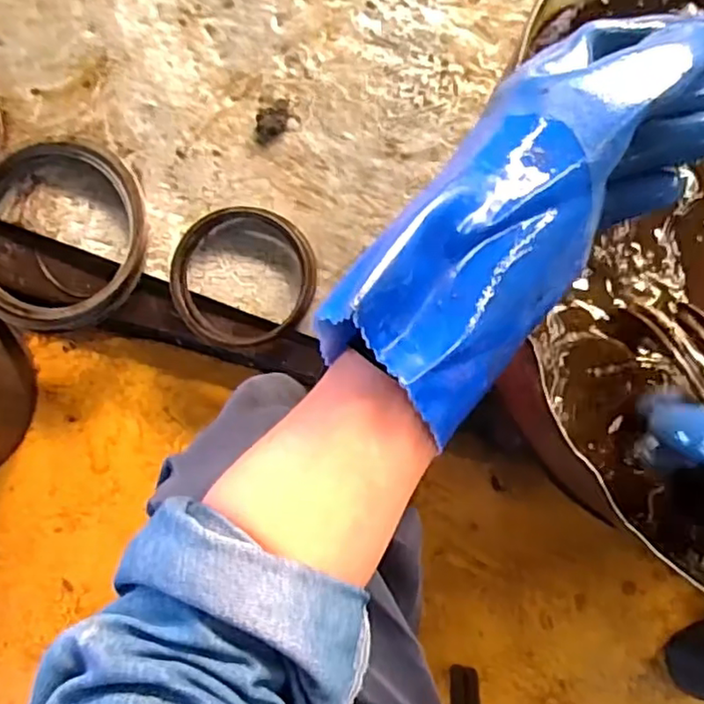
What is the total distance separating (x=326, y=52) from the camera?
0.80 m

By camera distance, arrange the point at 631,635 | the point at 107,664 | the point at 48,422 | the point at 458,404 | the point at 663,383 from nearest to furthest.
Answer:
the point at 107,664
the point at 458,404
the point at 663,383
the point at 631,635
the point at 48,422

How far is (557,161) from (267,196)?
55.9 centimetres

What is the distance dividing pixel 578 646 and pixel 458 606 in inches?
5.78

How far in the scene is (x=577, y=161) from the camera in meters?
0.26

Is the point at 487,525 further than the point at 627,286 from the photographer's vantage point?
Yes

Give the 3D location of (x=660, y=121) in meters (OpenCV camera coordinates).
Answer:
(0.152, -0.111, 0.329)

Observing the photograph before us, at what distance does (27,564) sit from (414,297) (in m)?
0.75

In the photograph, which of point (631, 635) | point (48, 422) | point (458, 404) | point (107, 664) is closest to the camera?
point (107, 664)

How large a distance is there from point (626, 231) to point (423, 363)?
0.29 m

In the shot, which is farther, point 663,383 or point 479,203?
point 663,383

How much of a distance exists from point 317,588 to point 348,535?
25 millimetres

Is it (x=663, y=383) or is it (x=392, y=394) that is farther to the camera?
(x=663, y=383)

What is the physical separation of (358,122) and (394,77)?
0.218 feet

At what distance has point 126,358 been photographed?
79.0 cm

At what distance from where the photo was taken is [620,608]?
0.71 meters

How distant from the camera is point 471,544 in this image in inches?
29.18

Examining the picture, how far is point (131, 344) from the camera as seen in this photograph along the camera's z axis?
786 mm

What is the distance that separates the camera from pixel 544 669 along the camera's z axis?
718mm

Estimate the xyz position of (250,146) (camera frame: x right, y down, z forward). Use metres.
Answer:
(-0.119, -0.236, 0.790)

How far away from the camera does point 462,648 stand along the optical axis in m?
0.73

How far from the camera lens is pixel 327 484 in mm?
252

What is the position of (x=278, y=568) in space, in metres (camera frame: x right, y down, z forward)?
(-0.028, 0.084, 0.237)
